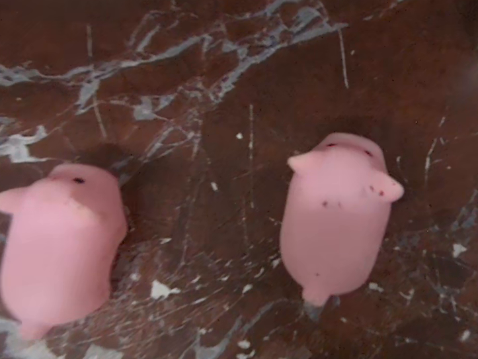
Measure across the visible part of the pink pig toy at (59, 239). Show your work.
Actual size ~ 3.9 cm
Opposite edges: (33, 183), (92, 310)
Size in the image = sqrt((92 - 33)**2 + (310 - 183)**2) = 140 px
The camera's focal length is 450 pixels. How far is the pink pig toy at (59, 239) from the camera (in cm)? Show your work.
Depth = focal length * actual size / size in the image = 450 * 3.9 / 140 = 12.5 cm
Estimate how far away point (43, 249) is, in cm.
12.9
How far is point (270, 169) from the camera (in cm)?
15.6
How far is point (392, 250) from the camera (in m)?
0.148
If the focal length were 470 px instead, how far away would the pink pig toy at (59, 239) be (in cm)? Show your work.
Depth = focal length * actual size / size in the image = 470 * 3.9 / 140 = 13.1 cm
